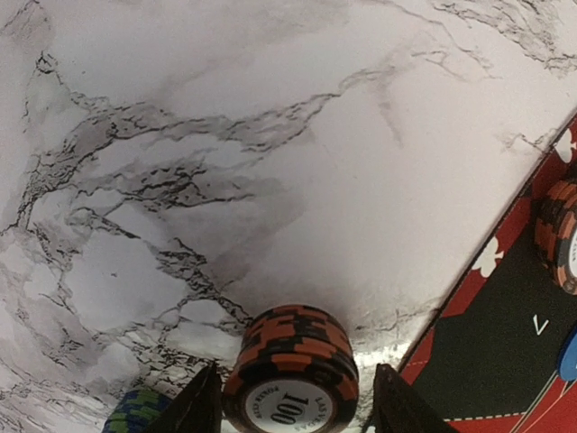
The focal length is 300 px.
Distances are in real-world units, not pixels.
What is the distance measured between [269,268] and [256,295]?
1.1 cm

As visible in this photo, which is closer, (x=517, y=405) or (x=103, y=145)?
(x=103, y=145)

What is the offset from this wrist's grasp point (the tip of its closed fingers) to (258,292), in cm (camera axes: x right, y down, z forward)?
(-1.3, -2.9, 0.9)

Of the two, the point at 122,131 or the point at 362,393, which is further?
the point at 362,393

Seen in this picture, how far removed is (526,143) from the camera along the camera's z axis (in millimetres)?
90

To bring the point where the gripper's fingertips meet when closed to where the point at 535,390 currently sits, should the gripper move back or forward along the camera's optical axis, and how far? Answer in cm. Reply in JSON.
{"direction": "forward", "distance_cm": 2.2}

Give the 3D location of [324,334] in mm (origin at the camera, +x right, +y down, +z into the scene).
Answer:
(9, 33, 87)

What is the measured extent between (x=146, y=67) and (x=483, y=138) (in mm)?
119

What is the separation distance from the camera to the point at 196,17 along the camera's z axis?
8.2cm

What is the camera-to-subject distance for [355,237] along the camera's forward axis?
0.098 metres

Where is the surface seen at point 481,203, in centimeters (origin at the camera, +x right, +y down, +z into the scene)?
(6.7, -0.7, 9.5)

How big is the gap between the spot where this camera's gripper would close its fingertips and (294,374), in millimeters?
24

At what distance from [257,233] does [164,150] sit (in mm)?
41

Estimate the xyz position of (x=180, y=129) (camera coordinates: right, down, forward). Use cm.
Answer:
(-3.6, -3.0, 9.0)

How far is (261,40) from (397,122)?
0.051 meters

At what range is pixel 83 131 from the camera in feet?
0.293

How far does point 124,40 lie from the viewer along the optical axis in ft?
0.271

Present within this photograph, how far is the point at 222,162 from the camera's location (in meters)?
0.093

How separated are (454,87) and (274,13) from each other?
0.065m

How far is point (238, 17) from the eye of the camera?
0.269 feet

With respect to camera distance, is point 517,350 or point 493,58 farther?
point 517,350

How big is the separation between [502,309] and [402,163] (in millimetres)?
76

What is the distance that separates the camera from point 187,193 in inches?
3.72

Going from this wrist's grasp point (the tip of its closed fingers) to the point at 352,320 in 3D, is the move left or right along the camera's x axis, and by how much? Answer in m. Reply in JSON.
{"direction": "right", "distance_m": 0.020}

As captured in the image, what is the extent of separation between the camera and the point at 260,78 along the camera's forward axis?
87mm
